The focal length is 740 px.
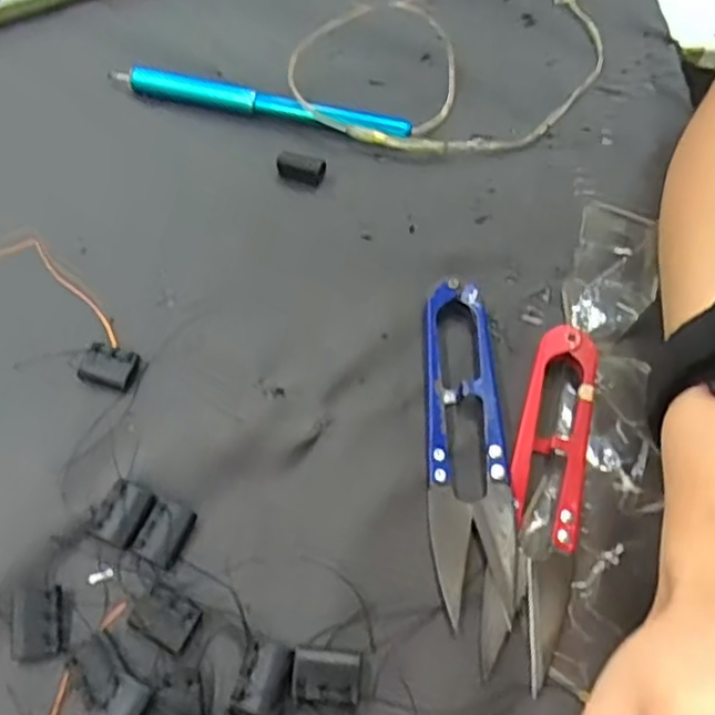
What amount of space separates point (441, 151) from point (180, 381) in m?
0.15

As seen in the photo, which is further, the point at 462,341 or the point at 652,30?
the point at 652,30

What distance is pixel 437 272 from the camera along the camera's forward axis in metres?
0.29

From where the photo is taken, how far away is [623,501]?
0.827 ft

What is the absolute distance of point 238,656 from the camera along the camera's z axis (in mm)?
231

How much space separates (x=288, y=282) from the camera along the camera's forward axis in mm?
287

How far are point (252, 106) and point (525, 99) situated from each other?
0.412 ft

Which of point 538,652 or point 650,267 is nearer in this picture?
point 538,652

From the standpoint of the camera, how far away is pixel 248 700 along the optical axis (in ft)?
0.72

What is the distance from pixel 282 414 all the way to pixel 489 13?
229 mm

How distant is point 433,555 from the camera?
0.24 meters

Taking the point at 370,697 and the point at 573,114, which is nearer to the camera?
the point at 370,697

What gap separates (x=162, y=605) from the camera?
0.23m

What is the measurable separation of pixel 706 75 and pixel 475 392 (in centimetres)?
26.0

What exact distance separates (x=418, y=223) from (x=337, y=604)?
0.15 metres

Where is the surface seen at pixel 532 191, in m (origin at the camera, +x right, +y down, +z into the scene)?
(0.074, -0.071, 0.310)

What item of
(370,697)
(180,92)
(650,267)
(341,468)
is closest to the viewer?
(370,697)

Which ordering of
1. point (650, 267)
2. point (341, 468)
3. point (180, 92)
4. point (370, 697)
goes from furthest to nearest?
point (180, 92) → point (650, 267) → point (341, 468) → point (370, 697)

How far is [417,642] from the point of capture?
23.3 cm

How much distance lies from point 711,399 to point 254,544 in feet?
0.48

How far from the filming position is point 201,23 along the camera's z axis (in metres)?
0.36

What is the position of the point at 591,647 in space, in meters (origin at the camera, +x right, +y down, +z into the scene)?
(0.071, 0.088, 0.234)

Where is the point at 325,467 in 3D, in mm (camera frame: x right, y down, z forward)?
(-11, 37, 257)
